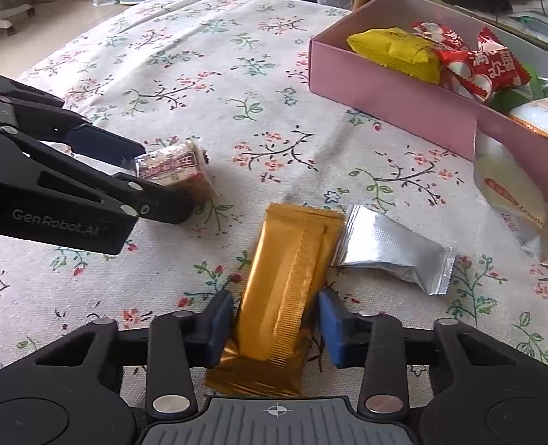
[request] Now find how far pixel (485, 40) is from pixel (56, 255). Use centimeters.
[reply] approx. 31.7 cm
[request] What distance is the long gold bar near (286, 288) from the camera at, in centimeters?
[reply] approx. 13.3 cm
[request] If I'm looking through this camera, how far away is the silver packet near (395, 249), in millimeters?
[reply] approx. 171 mm
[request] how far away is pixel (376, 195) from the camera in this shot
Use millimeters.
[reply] approx. 208 mm
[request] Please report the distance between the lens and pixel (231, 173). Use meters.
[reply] approx. 0.215 m
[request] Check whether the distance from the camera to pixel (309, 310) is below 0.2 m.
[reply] yep
